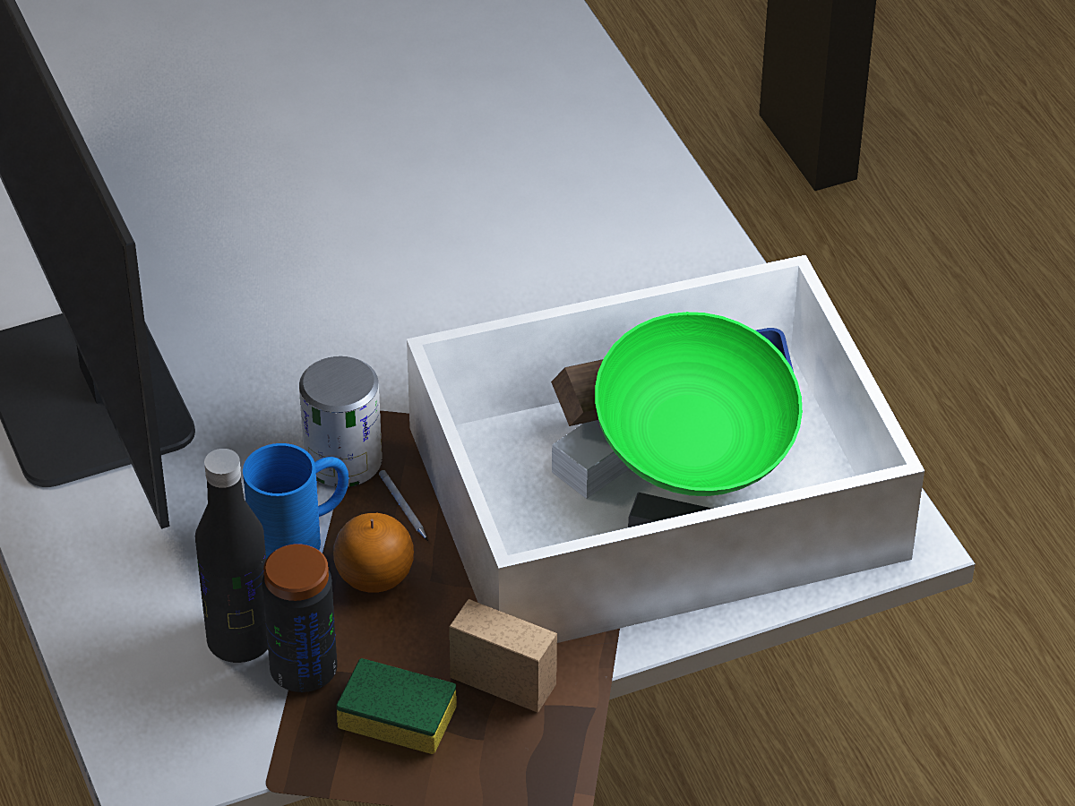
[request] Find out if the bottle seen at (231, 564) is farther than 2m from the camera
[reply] Yes
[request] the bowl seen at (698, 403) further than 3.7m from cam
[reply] No
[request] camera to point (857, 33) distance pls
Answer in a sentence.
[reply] The depth of point (857, 33) is 4.06m.
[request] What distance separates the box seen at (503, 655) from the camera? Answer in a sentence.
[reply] The estimated depth of the box seen at (503, 655) from the camera is 2.63m.
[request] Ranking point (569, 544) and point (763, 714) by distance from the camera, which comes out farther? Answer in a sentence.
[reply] Of point (569, 544) and point (763, 714), the more distant from the viewpoint is point (763, 714).
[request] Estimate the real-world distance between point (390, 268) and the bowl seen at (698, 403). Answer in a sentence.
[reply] Point (390, 268) and the bowl seen at (698, 403) sit about 0.42m from each other.
